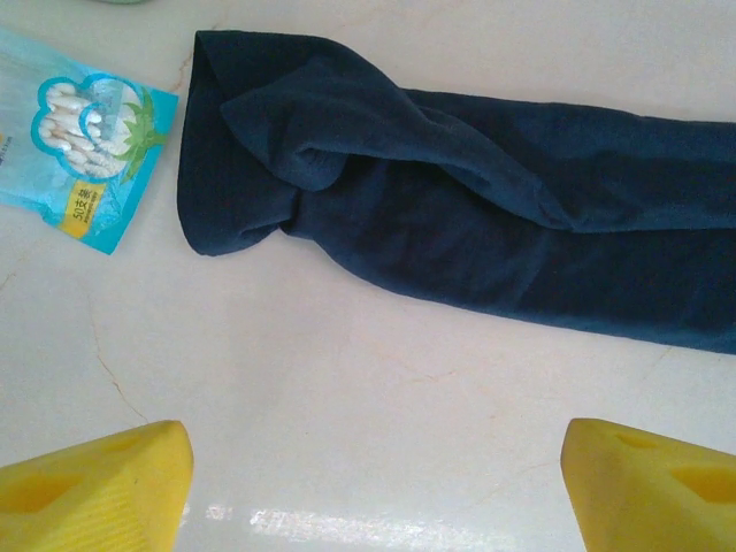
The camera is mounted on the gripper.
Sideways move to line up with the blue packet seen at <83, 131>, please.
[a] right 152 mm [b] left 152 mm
[b] left 152 mm
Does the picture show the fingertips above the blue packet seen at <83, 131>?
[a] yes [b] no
[b] no
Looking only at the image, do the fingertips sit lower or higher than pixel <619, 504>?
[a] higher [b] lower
[a] higher
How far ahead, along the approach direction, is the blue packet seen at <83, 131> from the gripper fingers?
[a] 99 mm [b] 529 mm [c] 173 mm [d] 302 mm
[c] 173 mm
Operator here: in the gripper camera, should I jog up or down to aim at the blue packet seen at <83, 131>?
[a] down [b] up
[b] up
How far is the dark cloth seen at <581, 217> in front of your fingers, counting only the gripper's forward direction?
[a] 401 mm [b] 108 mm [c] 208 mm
[c] 208 mm
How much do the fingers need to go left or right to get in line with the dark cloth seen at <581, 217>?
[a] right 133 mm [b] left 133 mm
[a] right 133 mm
